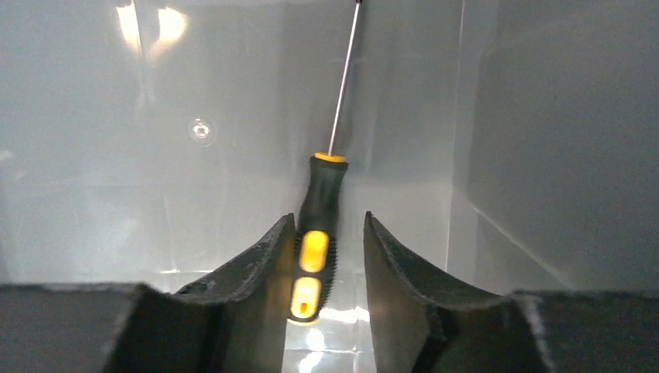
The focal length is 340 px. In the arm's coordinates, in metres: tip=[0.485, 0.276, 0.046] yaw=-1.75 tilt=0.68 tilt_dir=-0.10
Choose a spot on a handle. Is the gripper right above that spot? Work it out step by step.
Handle: pixel (320, 202)
Where the gripper would land: (328, 224)
Gap right in the image: about -0.004 m
Gap up in the image: about 0.009 m
Image right, in the arm's axes = (cos(yaw), sin(yaw)) = (cos(-1.75), sin(-1.75)) = (-0.178, -0.984)
Image up, in the arm's axes = (-sin(yaw), cos(yaw)) = (0.984, -0.178)
Move = gap right * image right + gap up * image up = -0.004 * (-0.178, -0.984) + 0.009 * (0.984, -0.178) = (0.010, 0.002) m
New position = tip + move = (0.485, 0.276) + (0.010, 0.002) = (0.495, 0.278) m
Distance to move = sqrt(0.010^2 + 0.002^2) = 0.010 m
Lined up (within 0.02 m)? 0.010 < 0.02, so yes
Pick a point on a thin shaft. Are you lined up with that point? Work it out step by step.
Thin shaft: pixel (344, 78)
Where the gripper would land: (328, 224)
Gap right in the image: about 0.006 m
Gap up in the image: about 0.065 m
Image right, in the arm's axes = (cos(yaw), sin(yaw)) = (cos(-1.75), sin(-1.75)) = (-0.178, -0.984)
Image up, in the arm's axes = (-sin(yaw), cos(yaw)) = (0.984, -0.178)
Move = gap right * image right + gap up * image up = 0.006 * (-0.178, -0.984) + 0.065 * (0.984, -0.178) = (0.063, -0.017) m
New position = tip + move = (0.485, 0.276) + (0.063, -0.017) = (0.548, 0.259) m
Distance to move = sqrt(0.063^2 + (-0.017)^2) = 0.065 m
Lined up (within 0.02 m)? 0.065 >= 0.02, so no
